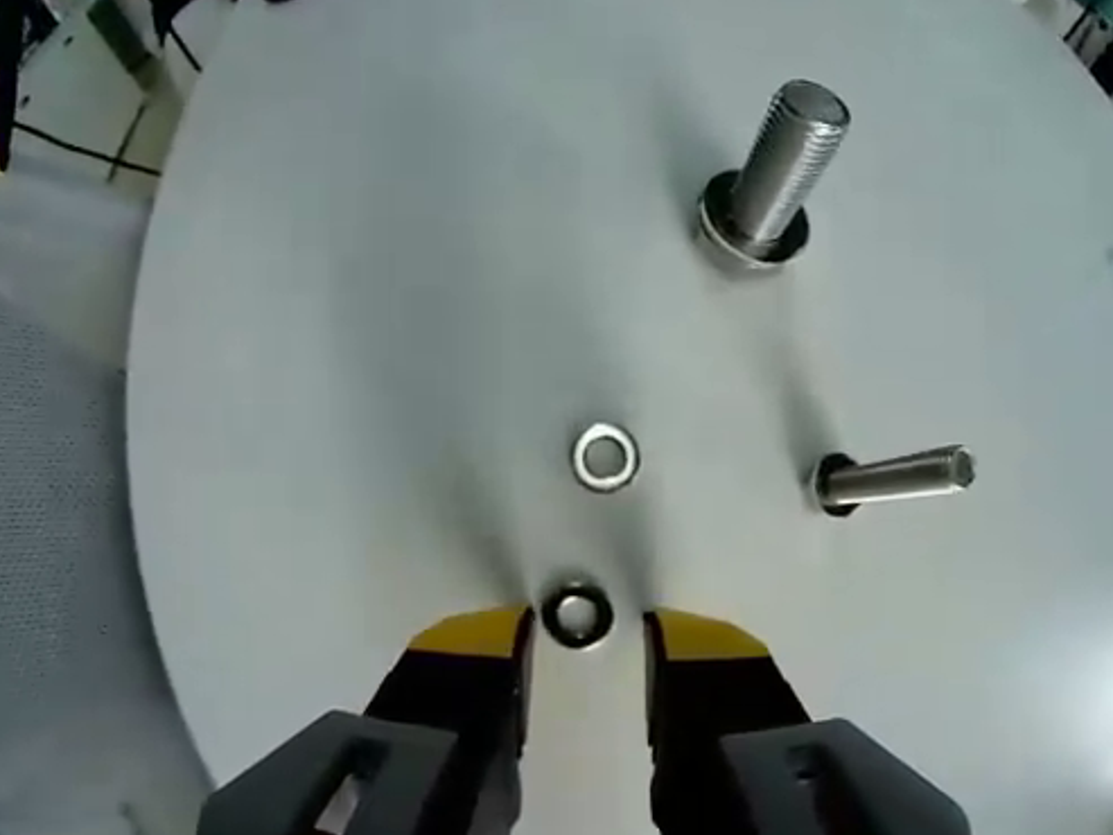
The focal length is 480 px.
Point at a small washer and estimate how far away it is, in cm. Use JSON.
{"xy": [603, 434], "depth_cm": 13.3}
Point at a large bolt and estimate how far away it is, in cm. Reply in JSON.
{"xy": [755, 204], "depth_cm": 11.6}
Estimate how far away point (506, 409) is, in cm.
13.6
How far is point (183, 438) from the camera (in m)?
0.136
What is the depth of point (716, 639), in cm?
9.4
